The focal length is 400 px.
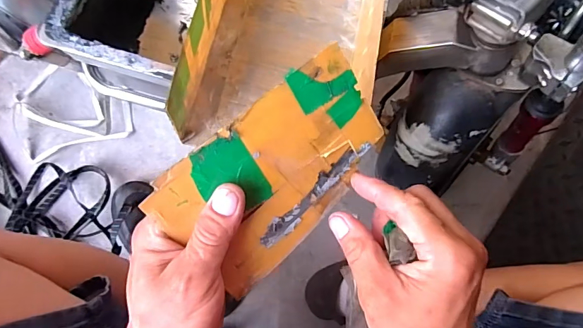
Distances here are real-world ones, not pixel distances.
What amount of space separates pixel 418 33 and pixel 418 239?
289mm

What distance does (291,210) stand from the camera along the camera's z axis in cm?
28.8

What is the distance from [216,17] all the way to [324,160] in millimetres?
293

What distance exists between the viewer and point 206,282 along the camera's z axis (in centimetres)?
25.0

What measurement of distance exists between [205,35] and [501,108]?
0.362 m

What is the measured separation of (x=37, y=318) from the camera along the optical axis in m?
0.324

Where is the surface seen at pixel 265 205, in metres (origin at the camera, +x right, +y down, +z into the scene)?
(-0.018, 0.029, 0.281)

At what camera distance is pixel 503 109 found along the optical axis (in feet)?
1.611

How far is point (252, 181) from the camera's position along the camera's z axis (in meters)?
0.272

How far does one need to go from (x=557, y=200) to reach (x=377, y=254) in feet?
2.309

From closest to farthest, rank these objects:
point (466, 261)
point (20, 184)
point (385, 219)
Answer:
point (466, 261), point (385, 219), point (20, 184)

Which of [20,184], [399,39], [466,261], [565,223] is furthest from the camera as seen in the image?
[565,223]

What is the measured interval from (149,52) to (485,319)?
582 mm

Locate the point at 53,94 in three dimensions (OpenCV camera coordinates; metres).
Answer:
(-0.435, -0.128, 0.738)

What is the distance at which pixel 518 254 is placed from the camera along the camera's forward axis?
0.762m

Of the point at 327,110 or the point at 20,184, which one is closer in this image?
the point at 327,110

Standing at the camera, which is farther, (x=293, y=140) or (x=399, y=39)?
(x=399, y=39)

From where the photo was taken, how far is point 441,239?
0.259 m

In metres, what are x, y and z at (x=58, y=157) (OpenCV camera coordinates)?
(-0.420, -0.011, 0.726)

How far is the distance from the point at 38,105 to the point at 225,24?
17.44 inches

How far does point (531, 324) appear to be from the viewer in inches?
16.30

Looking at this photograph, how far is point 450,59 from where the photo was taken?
464 millimetres
